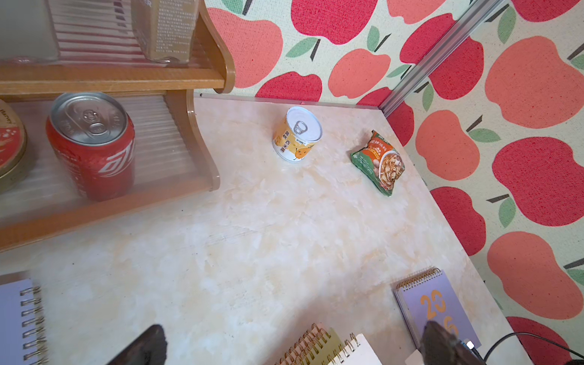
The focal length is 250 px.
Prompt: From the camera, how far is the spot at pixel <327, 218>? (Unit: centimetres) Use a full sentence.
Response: Measured from the camera, the spot at pixel <327, 218> is 45.2cm away.

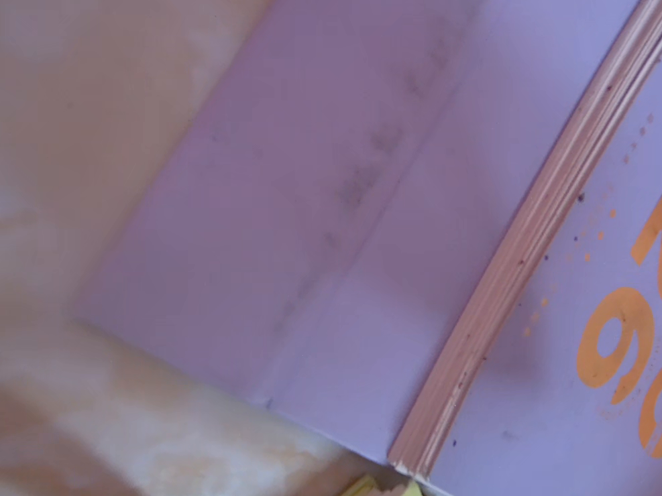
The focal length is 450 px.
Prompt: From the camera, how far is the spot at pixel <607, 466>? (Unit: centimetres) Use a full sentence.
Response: Measured from the camera, the spot at pixel <607, 466> is 12.9cm away.

